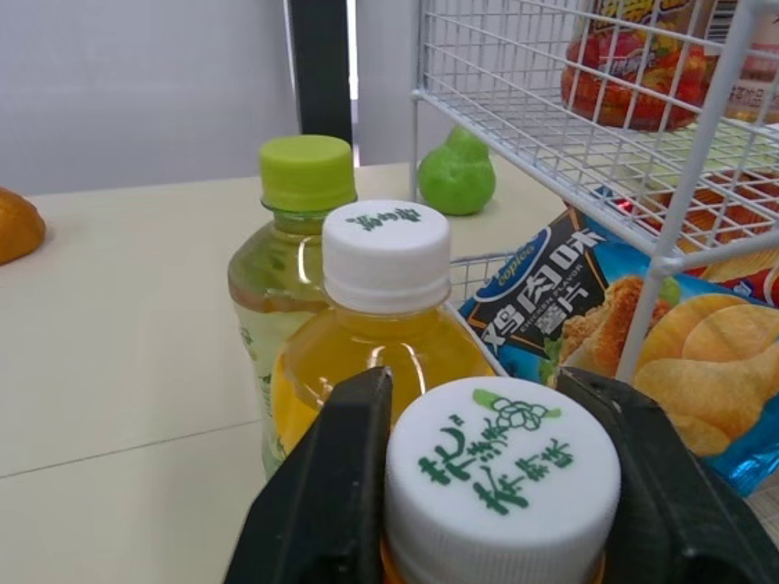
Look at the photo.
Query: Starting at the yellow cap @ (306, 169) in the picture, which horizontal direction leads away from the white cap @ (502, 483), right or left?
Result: Left
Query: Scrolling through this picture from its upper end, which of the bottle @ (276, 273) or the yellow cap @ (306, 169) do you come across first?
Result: The yellow cap
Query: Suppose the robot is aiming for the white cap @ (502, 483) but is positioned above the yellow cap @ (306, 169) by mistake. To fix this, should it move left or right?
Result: Right
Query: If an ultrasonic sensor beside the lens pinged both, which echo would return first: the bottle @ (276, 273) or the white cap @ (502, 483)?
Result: The white cap
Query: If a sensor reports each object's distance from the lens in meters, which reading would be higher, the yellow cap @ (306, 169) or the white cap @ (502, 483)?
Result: The yellow cap
